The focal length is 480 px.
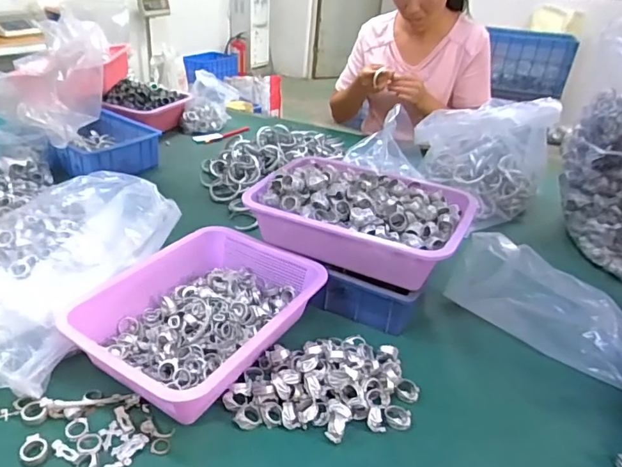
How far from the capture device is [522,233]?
1028 mm

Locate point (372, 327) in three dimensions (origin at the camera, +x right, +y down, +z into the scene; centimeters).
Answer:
(8.5, 13.3, 68.3)

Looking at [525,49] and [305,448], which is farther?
[525,49]

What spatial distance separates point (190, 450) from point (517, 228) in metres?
0.814

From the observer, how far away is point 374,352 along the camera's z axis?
62.8cm

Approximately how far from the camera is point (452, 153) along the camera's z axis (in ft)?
3.750

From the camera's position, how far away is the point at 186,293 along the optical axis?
25.87 inches

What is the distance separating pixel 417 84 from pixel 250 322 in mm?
851

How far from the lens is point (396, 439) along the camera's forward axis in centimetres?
53.3

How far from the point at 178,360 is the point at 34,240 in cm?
27.3

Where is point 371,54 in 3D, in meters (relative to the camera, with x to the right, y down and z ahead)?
(0.164, -0.497, 1.351)

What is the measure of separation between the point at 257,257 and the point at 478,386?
33.9cm

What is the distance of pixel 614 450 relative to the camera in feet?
1.775

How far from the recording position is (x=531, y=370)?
2.110 ft

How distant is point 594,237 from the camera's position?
85.9 cm

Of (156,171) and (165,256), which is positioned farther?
(156,171)

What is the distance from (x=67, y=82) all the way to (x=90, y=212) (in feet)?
1.795

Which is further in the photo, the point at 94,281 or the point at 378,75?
the point at 378,75

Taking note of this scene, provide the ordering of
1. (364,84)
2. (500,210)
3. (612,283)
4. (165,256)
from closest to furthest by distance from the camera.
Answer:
(165,256), (612,283), (500,210), (364,84)

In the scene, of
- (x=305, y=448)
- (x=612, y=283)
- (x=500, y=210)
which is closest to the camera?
(x=305, y=448)

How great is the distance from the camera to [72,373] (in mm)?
556

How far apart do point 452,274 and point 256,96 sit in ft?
5.395

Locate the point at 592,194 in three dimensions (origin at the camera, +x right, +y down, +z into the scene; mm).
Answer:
(473, -66, 854)
